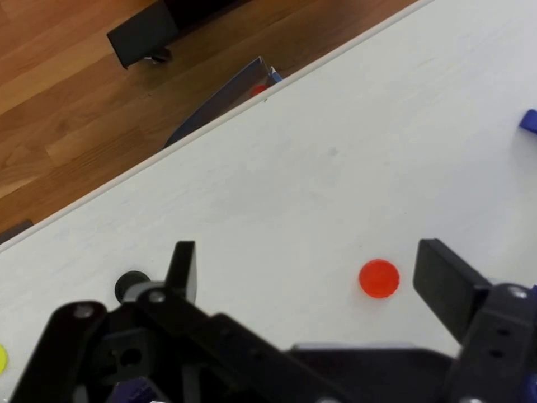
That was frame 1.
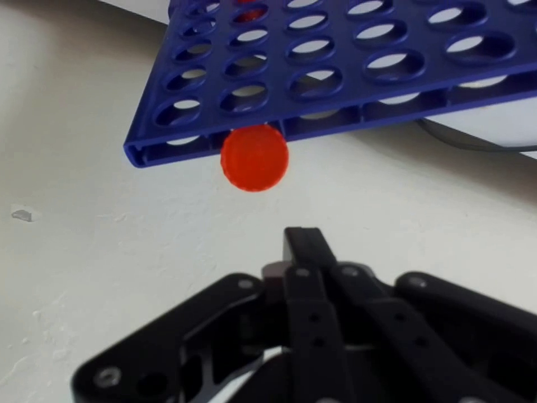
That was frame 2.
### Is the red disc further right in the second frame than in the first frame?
No

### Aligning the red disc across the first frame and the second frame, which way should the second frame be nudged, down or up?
Down

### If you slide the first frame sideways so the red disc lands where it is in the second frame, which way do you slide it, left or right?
Left

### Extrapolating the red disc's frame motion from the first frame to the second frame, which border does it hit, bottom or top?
Top

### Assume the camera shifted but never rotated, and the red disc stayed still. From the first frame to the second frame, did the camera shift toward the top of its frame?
No

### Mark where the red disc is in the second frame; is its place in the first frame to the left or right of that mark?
Right

